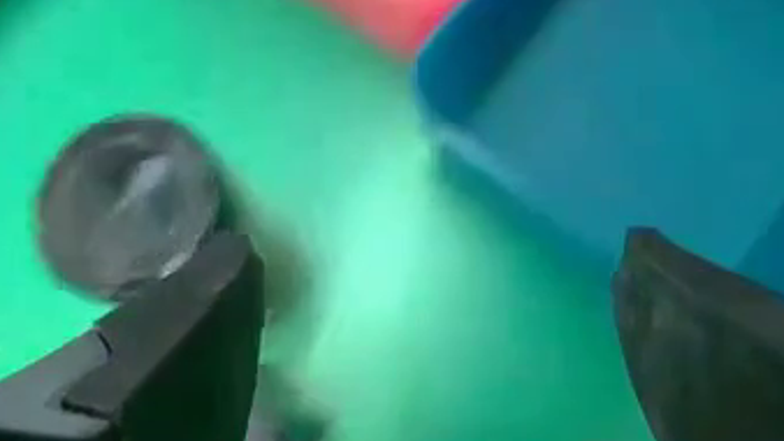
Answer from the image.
> Would a 48 cm advance of the gripper push its fingertips past the spot where they're even with the blue tray located at (731, 17)? Format: JSON
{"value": true}
> Which way, closer to the camera or farther from it, must the silvery lid be carried to arrive at the blue tray located at (731, 17)? Format: JSON
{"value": "farther"}
> Should the silvery lid go down or up in the frame in order to reach the blue tray located at (731, 17)? Format: JSON
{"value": "up"}
> hey, in this photo is the blue tray located at (731, 17) on the left or right side of the silvery lid? Format: JSON
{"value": "right"}
